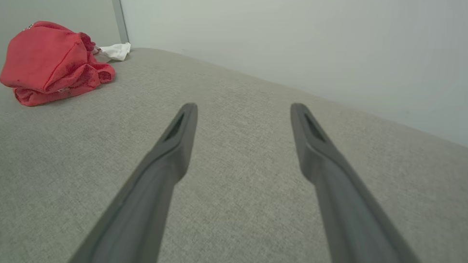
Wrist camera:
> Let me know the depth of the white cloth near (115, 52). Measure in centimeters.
48.7 centimeters
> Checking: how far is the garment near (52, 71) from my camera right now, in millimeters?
316 millimeters
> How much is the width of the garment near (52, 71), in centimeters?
14.3 centimeters
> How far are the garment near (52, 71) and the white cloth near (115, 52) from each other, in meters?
0.181 meters
